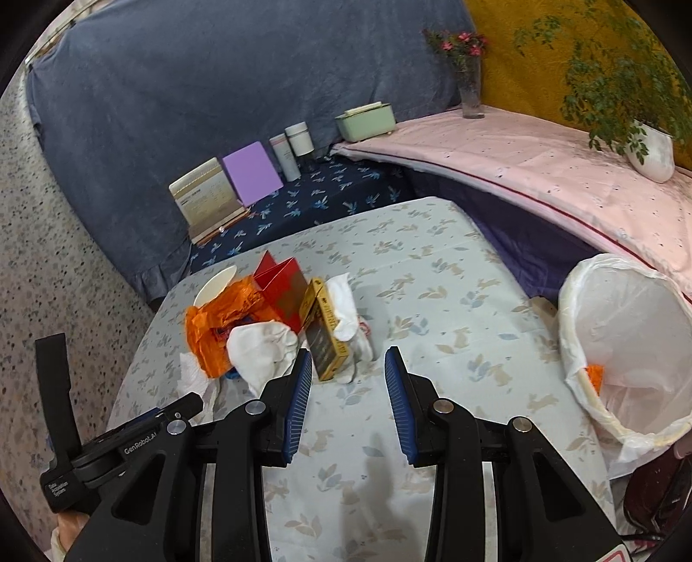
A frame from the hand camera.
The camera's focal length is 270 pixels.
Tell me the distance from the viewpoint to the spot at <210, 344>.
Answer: 0.248 m
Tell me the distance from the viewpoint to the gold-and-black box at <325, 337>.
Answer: 0.249 m
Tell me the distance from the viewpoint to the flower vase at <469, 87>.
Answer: 0.764 m
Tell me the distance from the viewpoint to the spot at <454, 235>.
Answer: 0.369 m
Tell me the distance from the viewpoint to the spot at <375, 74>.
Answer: 0.808 m
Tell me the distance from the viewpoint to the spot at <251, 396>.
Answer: 0.275 m
